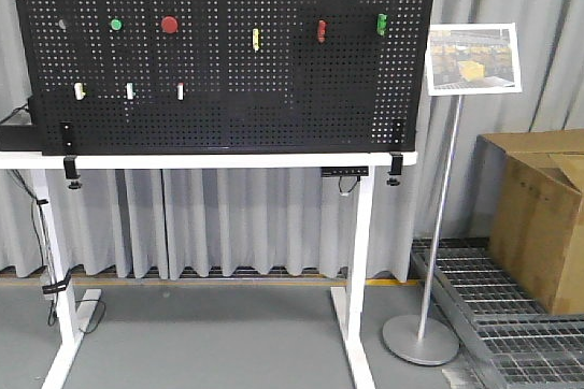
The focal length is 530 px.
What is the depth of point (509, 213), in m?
1.99
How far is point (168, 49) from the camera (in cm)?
129.1
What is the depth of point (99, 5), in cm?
126.4
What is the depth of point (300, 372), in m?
1.92
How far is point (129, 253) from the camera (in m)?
2.33
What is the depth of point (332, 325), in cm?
212.4
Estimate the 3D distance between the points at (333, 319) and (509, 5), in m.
1.39
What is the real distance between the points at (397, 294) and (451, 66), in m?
1.12
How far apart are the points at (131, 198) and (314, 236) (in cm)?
81.0
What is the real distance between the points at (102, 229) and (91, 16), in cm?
122.6
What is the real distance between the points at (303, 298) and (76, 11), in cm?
150.0
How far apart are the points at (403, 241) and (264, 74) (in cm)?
122.4
